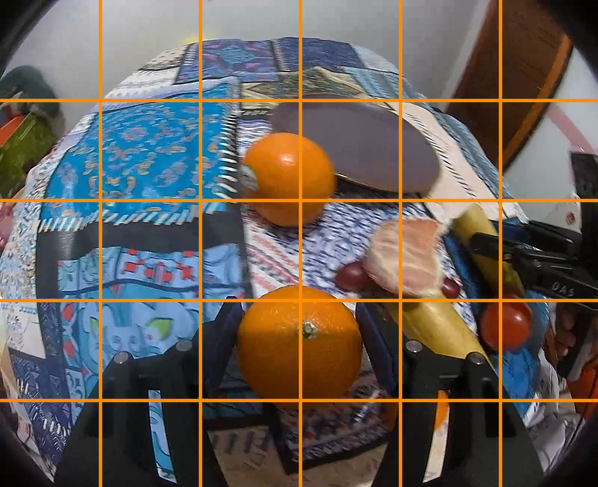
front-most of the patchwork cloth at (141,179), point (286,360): point (286,360)
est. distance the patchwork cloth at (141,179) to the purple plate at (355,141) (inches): 9
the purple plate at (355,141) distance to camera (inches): 9
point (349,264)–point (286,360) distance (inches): 3
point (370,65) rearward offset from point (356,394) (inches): 12
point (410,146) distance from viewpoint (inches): 9
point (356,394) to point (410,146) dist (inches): 10
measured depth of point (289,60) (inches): 15
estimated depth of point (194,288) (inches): 5
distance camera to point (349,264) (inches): 6
